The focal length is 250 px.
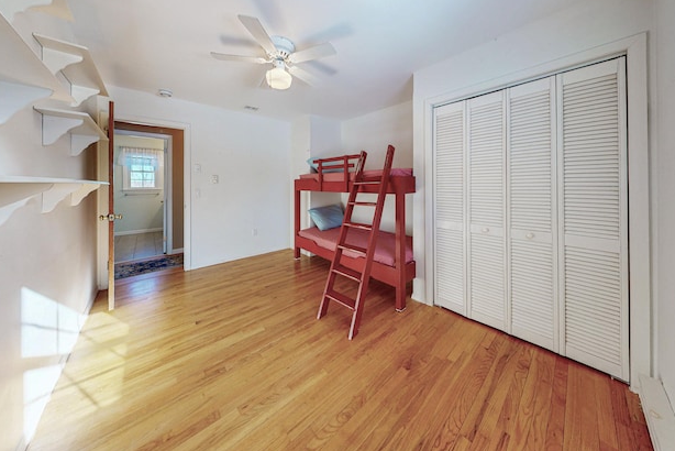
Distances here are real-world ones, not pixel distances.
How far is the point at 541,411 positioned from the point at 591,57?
2.12 metres

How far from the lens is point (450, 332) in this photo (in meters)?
2.05

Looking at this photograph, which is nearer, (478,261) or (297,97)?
(478,261)

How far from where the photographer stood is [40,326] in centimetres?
135

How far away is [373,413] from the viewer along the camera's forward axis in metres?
1.33

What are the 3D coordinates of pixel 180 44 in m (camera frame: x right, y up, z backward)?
(-1.31, 1.51, -2.08)

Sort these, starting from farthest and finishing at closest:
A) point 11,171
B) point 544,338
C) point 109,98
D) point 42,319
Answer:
1. point 109,98
2. point 544,338
3. point 42,319
4. point 11,171

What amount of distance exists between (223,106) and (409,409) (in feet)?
13.4

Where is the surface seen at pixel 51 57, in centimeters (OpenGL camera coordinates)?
(-141, 83, -123)

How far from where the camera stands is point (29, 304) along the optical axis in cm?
124

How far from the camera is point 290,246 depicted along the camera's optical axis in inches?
186

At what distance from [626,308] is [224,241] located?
4281 millimetres

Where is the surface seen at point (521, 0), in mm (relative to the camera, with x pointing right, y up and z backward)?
(1173, 1431, -1561)

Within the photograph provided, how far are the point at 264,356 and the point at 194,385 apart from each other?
43 centimetres

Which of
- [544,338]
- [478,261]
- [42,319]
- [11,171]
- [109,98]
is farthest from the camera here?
[109,98]

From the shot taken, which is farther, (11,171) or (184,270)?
(184,270)

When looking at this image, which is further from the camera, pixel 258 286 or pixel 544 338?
pixel 258 286

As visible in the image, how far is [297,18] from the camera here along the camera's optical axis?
68.7 inches

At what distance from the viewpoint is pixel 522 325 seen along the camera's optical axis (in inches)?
75.1

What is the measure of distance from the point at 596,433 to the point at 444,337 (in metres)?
0.89

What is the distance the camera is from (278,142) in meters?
4.35

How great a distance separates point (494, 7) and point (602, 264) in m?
1.81

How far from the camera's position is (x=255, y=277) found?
3264mm
